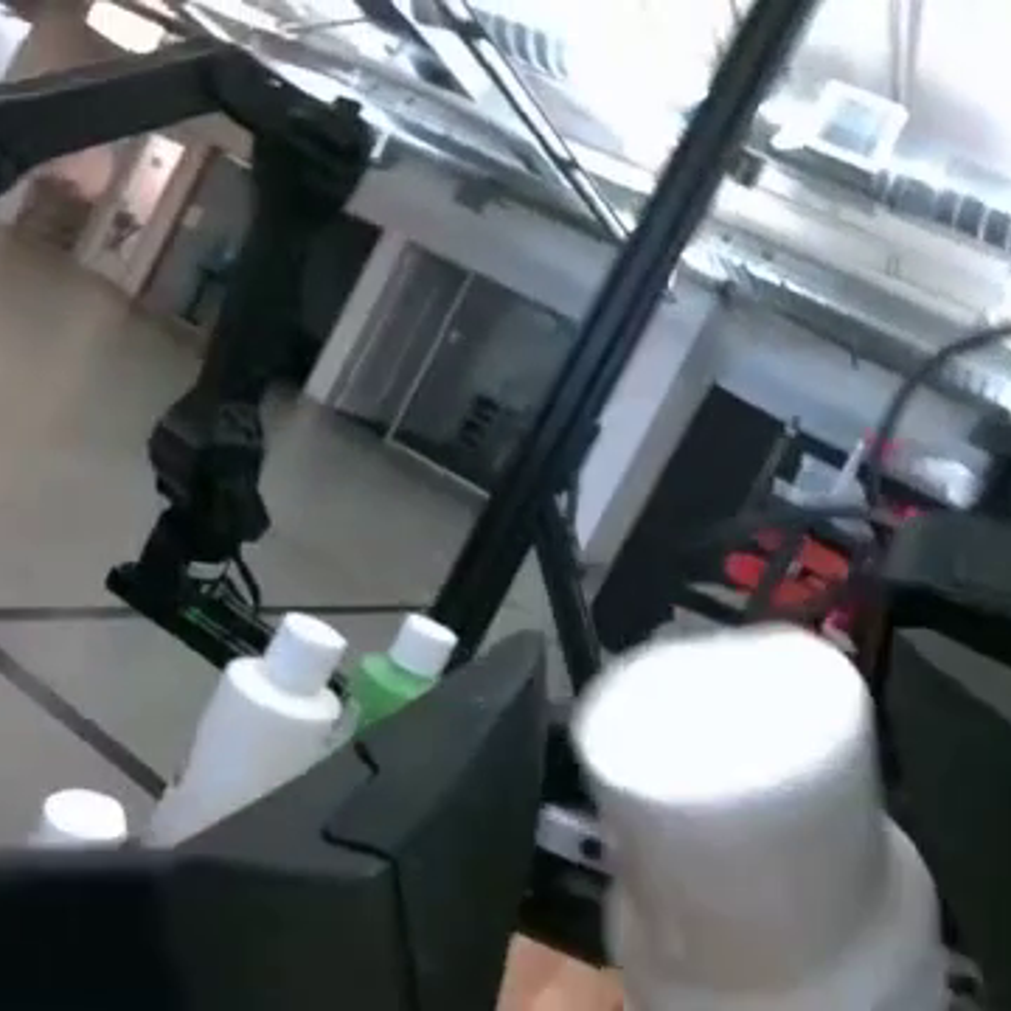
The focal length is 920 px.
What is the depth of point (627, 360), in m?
0.630
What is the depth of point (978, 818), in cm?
8.5
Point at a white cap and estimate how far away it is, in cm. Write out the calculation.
Pixel: (307, 644)
Edges: (286, 690), (320, 622)
Apparent size = √((320 - 286)² + (690 - 622)²) = 76 px
Physical size ≈ 3.0 cm
Distance = focal length · physical size / apparent size = 920 · 3.0 / 76 = 36.3 cm
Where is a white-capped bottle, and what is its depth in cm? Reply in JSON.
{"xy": [271, 725], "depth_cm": 36.1}
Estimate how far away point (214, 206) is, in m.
5.092
